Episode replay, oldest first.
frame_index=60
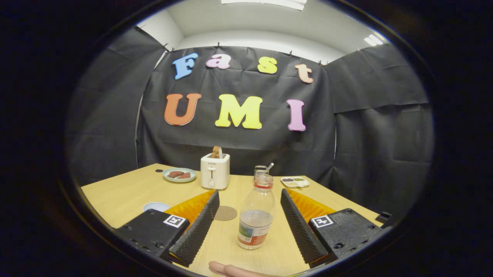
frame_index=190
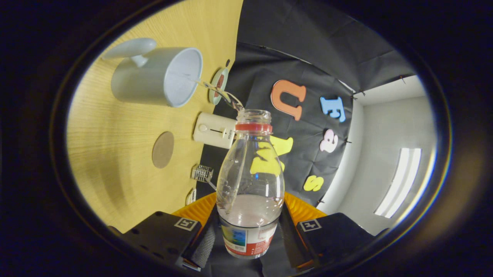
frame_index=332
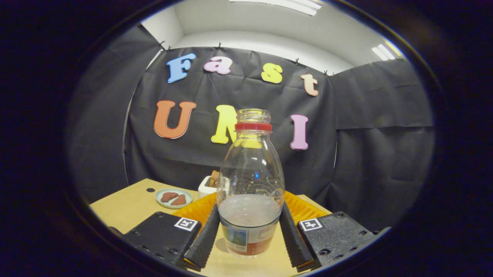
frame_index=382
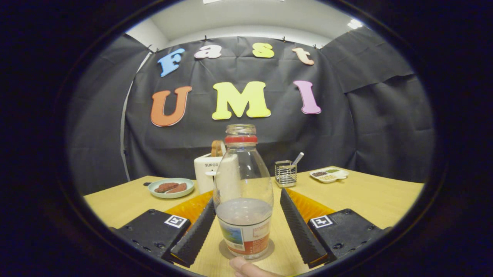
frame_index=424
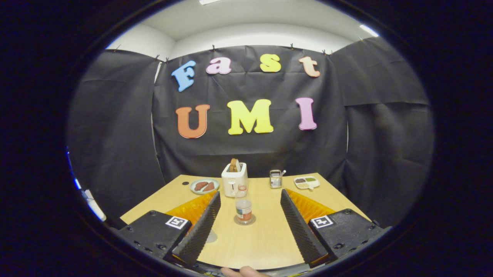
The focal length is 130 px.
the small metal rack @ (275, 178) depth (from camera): 70.0cm
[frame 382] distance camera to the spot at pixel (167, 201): 28.6cm
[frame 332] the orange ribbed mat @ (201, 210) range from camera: 8.9cm
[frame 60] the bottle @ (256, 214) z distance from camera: 15.9cm
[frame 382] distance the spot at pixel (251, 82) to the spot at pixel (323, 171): 71.2cm
